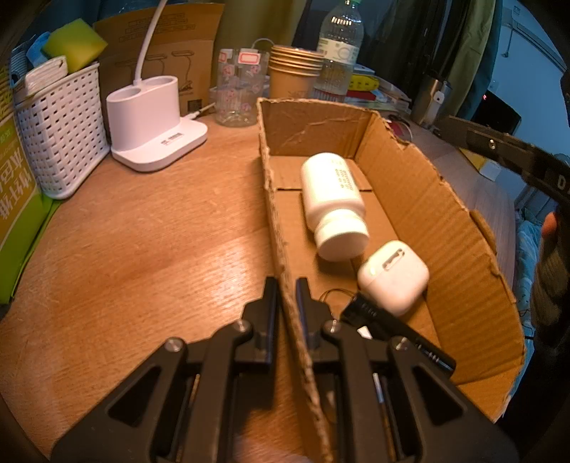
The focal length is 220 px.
Depth check: which is nearer the camera, point (239, 331) or point (185, 204)?
A: point (239, 331)
B: point (185, 204)
A
camera to point (297, 265) distance pls
A: 3.6 cm
B: 28.8 cm
C: 14.4 cm
D: 7.2 cm
C
Farther one, point (186, 378) or point (350, 263)?
A: point (350, 263)
B: point (186, 378)
A
Which one is closer up, point (169, 64) or point (261, 258)?
A: point (261, 258)
B: point (169, 64)
A
